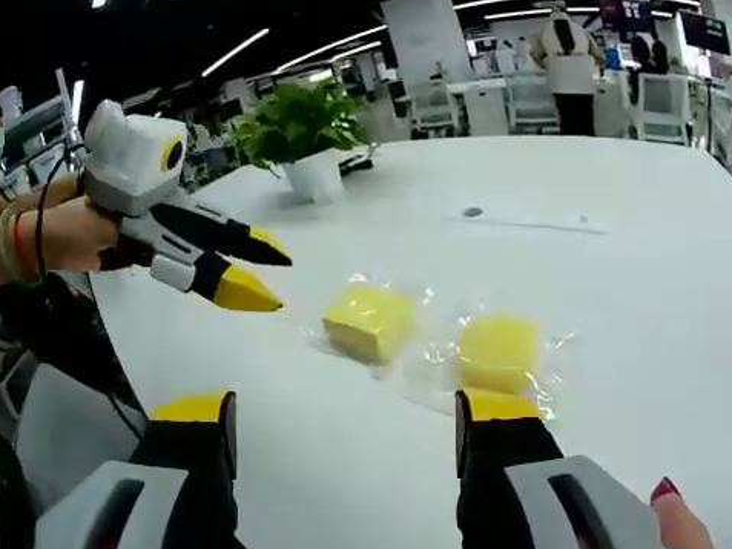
> How far is point 148,106 from me, looking through this camera?
A) 1415 millimeters
B) 7440 millimeters
C) 4278 millimeters
D) 2460 millimeters
C)
> Where along the depth axis is point 396,114, counting from the camera?
A) 1170 millimeters
B) 4564 millimeters
C) 2311 millimeters
D) 9015 millimeters
B)
> nearer the camera? point 361,465 or point 321,425
A) point 321,425
B) point 361,465
B)
> Note to self: check how much farther point 567,413 is from the camera than point 132,471.
A) 178 millimeters
B) 86 millimeters
C) 369 millimeters
D) 766 millimeters
A)
